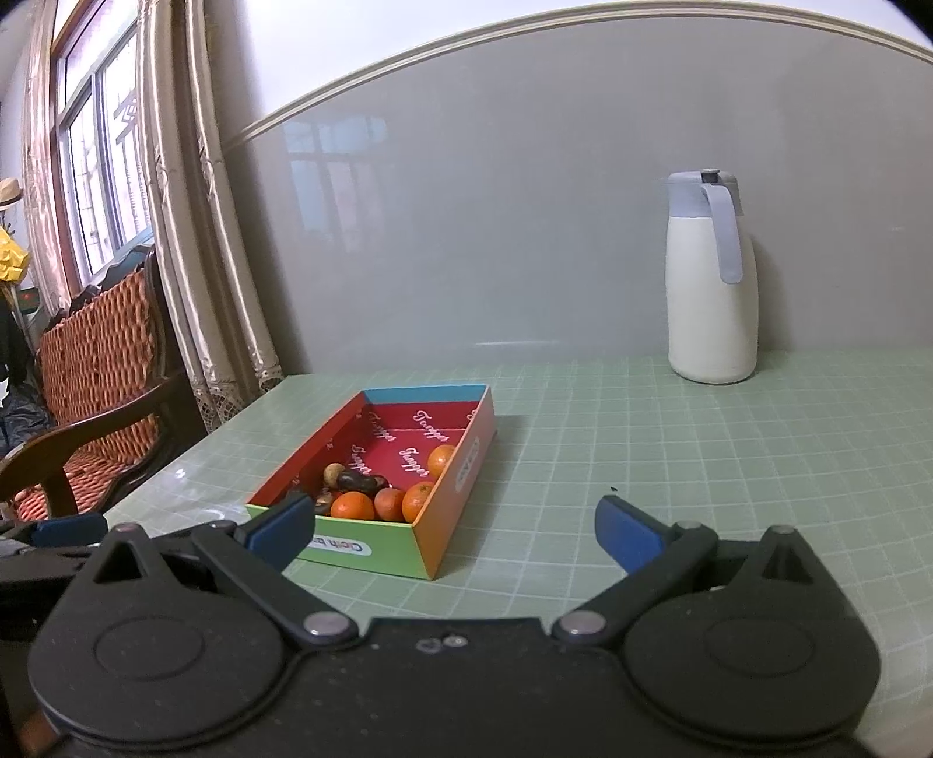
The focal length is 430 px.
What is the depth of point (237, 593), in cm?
6.6
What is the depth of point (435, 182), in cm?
63.7
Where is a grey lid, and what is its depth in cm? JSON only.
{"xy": [685, 185], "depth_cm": 41.4}
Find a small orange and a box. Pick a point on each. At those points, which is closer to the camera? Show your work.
Small orange: at (351, 504), depth ≈ 35.4 cm
Box: at (386, 432), depth ≈ 53.7 cm
Depths: 35.4 < 53.7
Answer: small orange
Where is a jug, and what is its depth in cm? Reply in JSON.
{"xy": [711, 277], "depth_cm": 43.1}
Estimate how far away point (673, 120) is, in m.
0.464
